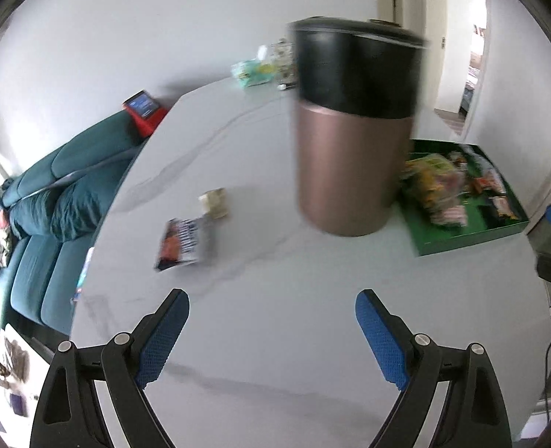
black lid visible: Yes.
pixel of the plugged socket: No plugged socket visible.
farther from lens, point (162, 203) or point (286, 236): point (162, 203)
